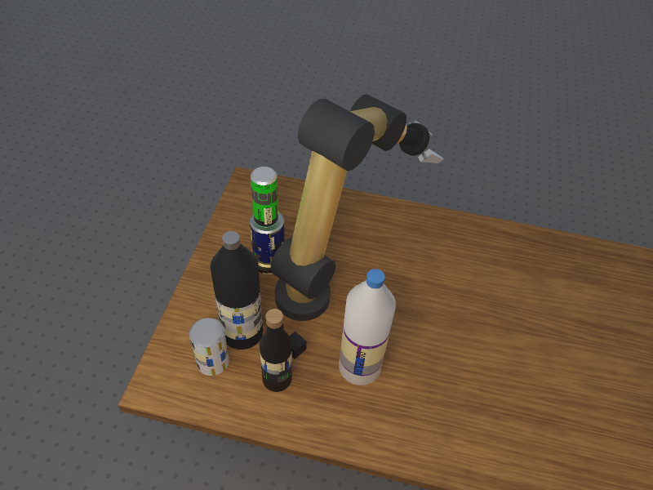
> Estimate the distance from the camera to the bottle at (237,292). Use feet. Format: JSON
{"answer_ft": 3.6}
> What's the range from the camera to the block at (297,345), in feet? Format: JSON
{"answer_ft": 4.0}
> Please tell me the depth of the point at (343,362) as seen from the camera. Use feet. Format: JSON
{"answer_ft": 3.9}
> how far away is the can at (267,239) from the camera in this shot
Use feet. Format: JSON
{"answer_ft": 4.2}
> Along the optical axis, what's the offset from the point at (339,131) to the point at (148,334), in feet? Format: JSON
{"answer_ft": 3.8}
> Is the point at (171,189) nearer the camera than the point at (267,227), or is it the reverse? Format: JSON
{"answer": "point at (267,227)"}
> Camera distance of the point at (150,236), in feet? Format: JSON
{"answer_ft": 8.1}
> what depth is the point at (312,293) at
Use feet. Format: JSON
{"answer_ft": 4.0}
